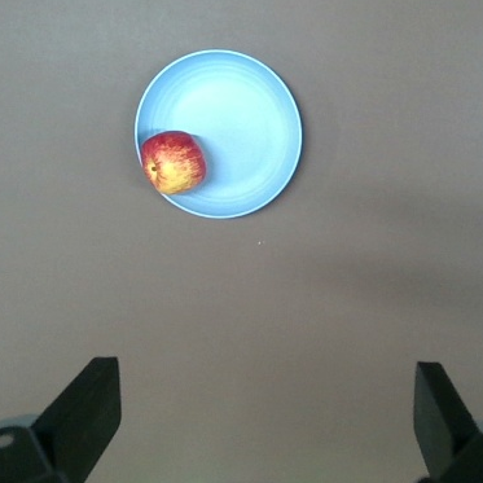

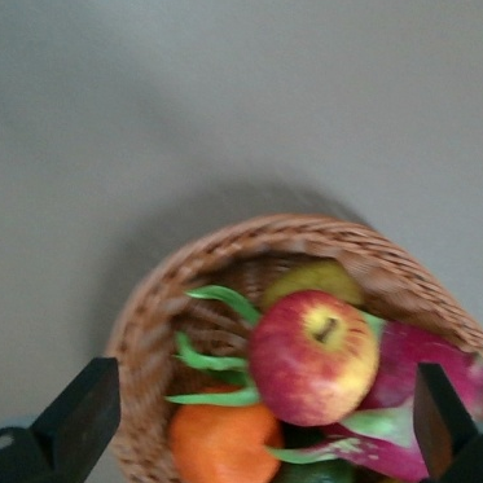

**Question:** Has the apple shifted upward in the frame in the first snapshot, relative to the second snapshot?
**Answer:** yes

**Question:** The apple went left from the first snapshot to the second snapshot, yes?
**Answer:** no

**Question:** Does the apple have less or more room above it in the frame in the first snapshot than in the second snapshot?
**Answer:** less

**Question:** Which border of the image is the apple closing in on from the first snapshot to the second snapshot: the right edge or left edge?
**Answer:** right edge

